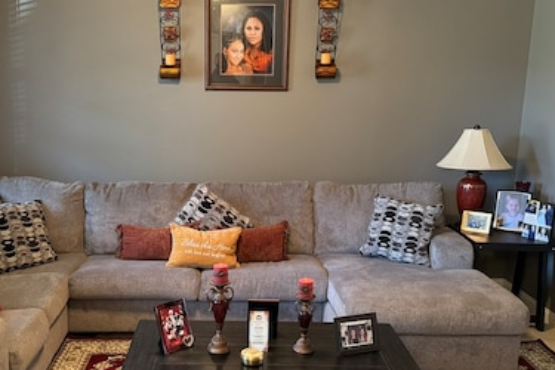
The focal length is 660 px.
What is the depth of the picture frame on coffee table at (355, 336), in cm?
267.6
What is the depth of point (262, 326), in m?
2.668
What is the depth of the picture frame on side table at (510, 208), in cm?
436.3
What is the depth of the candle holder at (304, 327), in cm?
268.6
